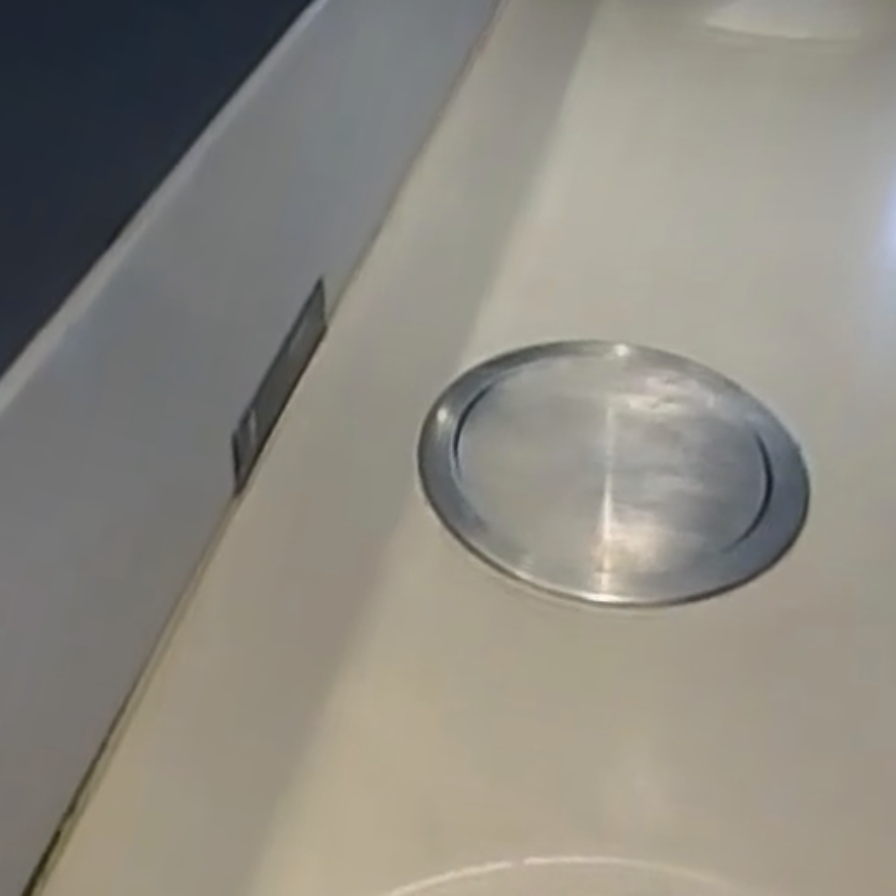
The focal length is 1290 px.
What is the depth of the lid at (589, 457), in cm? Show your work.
Endpoints: (418, 474), (807, 474)
True size ~ 21.1 cm
Size in pixels = 807 - 418 = 389 px
Depth = focal length * true size / size in pixels = 1290 * 21.1 / 389 = 70.0 cm
